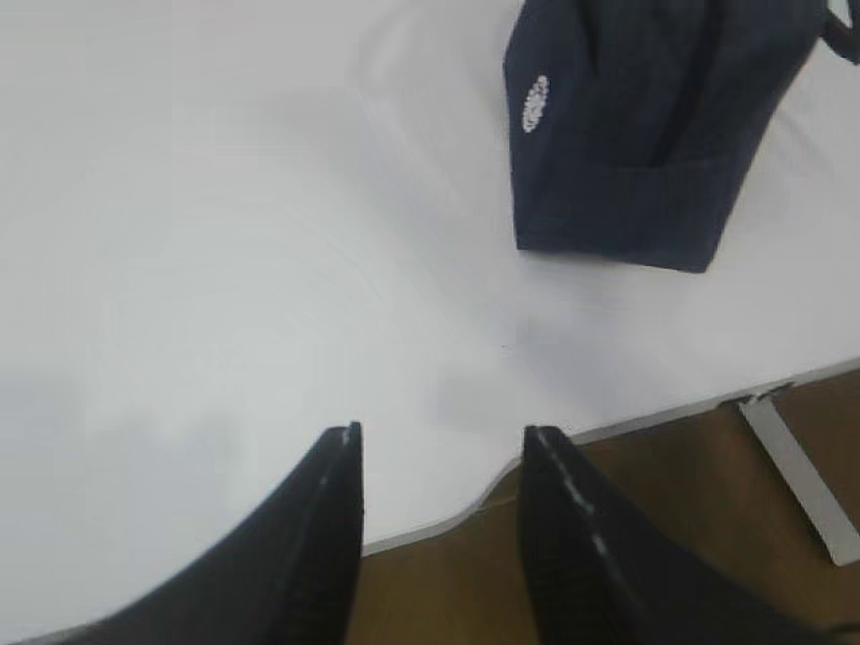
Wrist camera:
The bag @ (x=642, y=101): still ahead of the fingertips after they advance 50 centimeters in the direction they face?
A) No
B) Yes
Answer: A
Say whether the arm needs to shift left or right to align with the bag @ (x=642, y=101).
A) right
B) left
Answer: A
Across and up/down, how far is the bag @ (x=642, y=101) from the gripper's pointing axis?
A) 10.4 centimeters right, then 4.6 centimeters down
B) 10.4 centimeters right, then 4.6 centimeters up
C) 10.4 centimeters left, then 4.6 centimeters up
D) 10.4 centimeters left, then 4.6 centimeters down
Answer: B
